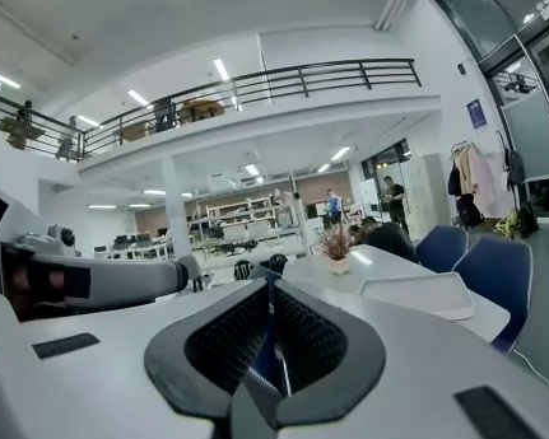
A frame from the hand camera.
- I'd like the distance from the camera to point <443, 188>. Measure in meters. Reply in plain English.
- I'd estimate 3.23 m.
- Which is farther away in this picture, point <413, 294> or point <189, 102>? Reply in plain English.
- Point <189, 102> lies farther out.
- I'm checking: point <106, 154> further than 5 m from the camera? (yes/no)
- No.
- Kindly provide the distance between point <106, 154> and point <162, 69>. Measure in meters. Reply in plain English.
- Straight line: 3.25 m.
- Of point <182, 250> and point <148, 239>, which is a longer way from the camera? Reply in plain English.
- Point <148, 239> is farther.
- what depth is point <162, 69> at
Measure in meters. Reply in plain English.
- Roughly 4.00 m.
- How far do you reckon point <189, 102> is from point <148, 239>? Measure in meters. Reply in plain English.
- Roughly 5.22 m.
